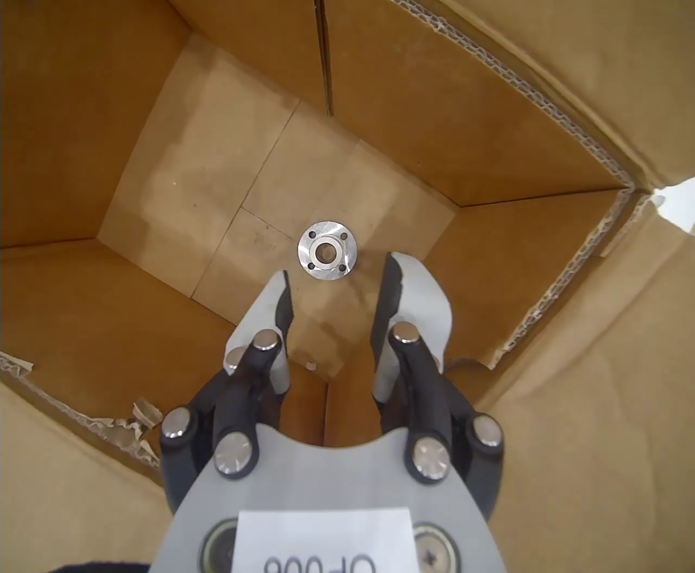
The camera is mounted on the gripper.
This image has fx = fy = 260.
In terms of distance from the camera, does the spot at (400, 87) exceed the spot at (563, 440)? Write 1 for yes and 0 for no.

1

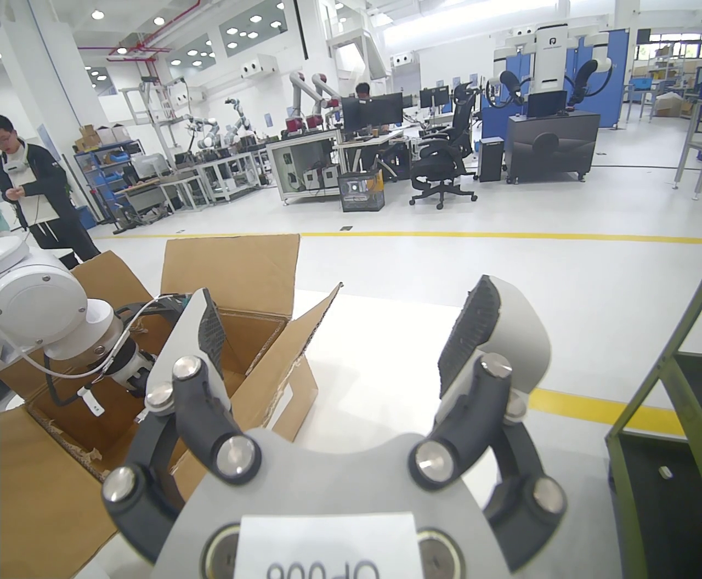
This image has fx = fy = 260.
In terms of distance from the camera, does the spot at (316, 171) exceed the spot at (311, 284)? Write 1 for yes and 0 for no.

1

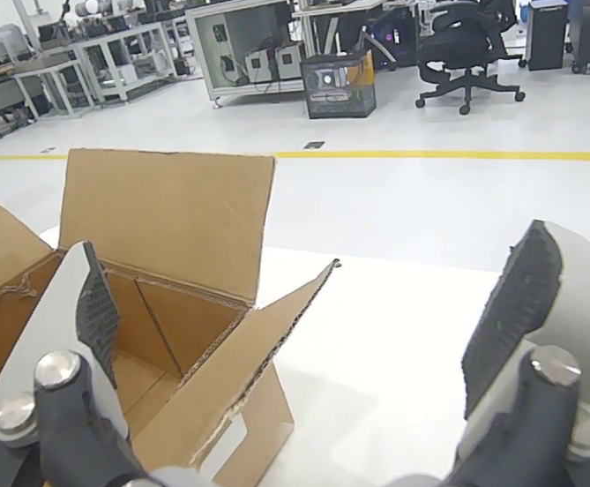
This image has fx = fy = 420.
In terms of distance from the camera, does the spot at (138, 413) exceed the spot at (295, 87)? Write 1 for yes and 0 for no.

0

